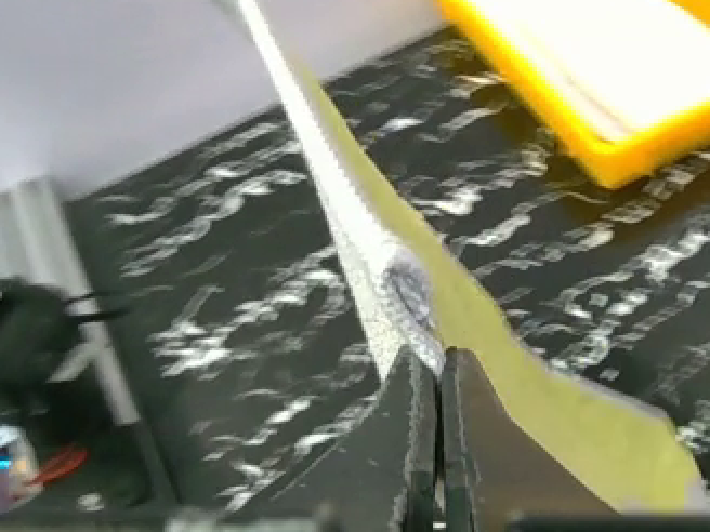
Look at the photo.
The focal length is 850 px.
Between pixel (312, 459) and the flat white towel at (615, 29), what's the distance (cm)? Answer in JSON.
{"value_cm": 81.8}
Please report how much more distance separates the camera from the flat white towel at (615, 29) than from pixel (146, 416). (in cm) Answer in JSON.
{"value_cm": 12.6}
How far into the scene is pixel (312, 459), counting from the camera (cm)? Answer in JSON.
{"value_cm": 9.4}
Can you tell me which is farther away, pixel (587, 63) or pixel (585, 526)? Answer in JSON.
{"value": "pixel (587, 63)"}
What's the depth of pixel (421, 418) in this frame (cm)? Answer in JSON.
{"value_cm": 11.4}
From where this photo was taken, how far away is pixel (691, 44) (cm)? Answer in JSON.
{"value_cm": 78.9}
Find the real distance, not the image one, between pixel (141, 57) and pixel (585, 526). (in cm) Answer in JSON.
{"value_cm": 88.7}
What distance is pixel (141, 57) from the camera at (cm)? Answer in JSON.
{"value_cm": 86.9}
